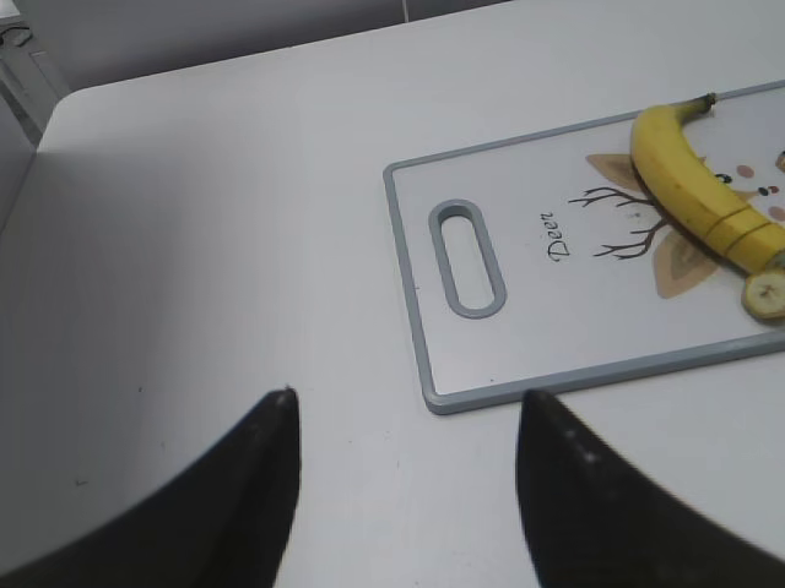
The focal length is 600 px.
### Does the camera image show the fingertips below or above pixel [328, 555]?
above

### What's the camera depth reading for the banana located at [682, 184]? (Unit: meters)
0.388

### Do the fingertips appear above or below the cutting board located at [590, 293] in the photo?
below

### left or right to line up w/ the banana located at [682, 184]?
right

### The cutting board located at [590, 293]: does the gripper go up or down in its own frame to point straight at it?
down

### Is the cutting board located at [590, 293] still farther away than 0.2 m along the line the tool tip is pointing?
yes

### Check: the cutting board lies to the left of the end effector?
no

